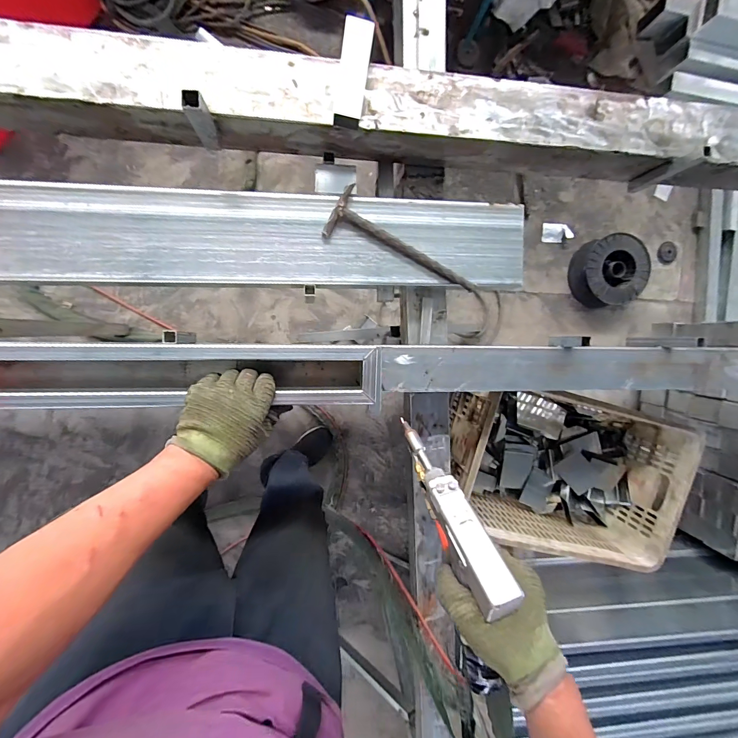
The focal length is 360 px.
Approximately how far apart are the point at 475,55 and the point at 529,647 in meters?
1.623

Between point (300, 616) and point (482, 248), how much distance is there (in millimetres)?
676

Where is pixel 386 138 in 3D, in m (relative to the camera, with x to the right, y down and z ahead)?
(0.029, -0.373, 0.575)

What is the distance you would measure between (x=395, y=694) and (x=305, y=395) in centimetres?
105.5

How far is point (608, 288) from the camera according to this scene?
50.37 inches

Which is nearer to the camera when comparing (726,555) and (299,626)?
(299,626)

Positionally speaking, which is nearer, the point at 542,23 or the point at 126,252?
the point at 126,252

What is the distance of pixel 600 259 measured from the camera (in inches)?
49.89

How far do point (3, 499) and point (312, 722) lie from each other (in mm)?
1433

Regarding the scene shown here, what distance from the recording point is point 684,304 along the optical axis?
1.477 m

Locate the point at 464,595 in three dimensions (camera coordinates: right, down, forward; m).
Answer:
(0.095, 0.226, 0.354)

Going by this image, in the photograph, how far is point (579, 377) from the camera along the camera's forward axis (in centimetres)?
65.5

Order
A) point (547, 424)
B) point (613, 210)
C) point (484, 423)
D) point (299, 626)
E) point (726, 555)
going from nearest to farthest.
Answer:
point (299, 626) < point (484, 423) < point (547, 424) < point (726, 555) < point (613, 210)

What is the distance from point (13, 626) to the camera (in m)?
0.224

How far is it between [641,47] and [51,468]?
2.500 meters

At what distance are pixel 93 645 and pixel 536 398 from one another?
3.157ft

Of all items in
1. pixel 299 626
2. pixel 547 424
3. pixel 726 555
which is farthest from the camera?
pixel 726 555

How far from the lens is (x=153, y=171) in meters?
1.177

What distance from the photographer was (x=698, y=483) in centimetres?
117.0

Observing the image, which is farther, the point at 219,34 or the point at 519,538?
the point at 219,34

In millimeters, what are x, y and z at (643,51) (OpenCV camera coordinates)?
(958, -1105, 1237)

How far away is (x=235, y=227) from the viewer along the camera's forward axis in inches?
22.79

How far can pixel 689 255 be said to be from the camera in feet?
4.696
